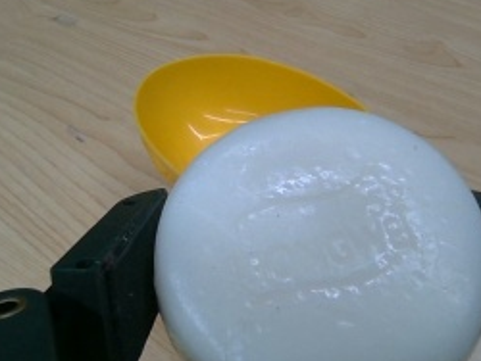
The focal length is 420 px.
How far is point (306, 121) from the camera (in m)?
0.084
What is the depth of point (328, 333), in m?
0.067
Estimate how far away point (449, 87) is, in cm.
26.1
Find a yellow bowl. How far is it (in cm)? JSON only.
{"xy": [231, 102], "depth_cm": 20.8}
